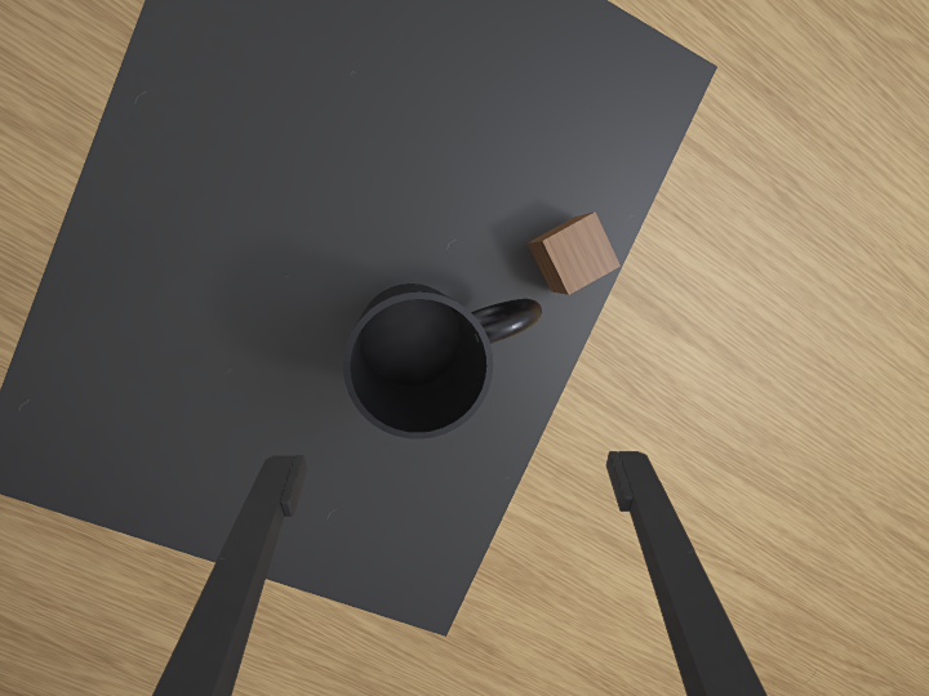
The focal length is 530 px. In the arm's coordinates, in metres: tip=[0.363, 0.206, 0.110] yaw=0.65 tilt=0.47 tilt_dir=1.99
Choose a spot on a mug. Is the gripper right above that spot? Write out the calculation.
Mug: at (426, 358)
Going straight down, the gripper lands at: (418, 341)
Gap right in the image ≈ 0.005 m
Gap up in the image ≈ -0.011 m
Image right, in the arm's axes = (cos(yaw), sin(yaw)) = (cos(0.65), sin(0.65)) = (0.796, 0.605)
Image up, in the arm's axes = (-sin(yaw), cos(yaw)) = (-0.605, 0.796)
Move = gap right * image right + gap up * image up = 0.005 * (0.796, 0.605) + (-0.011) * (-0.605, 0.796) = (0.011, -0.006) m
Target = tip + move = (0.363, 0.206) + (0.011, -0.006) = (0.374, 0.200) m
Distance to move = sqrt(0.011^2 + (-0.006)^2) = 0.013 m
Lined up (within 0.02 m)? 0.013 < 0.02, so yes
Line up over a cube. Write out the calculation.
Cube: at (574, 254)
Going straight down, the gripper lands at: (418, 341)
Gap right in the image ≈ 0.089 m
Gap up in the image ≈ 0.052 m
Image right, in the arm's axes = (cos(yaw), sin(yaw)) = (cos(0.65), sin(0.65)) = (0.796, 0.605)
Image up, in the arm's axes = (-sin(yaw), cos(yaw)) = (-0.605, 0.796)
Move = gap right * image right + gap up * image up = 0.089 * (0.796, 0.605) + 0.052 * (-0.605, 0.796) = (0.039, 0.095) m
Target = tip + move = (0.363, 0.206) + (0.039, 0.095) = (0.402, 0.301) m
Distance to move = sqrt(0.039^2 + 0.095^2) = 0.103 m
Already lined up (within 0.02 m)? 0.103 >= 0.02, so no
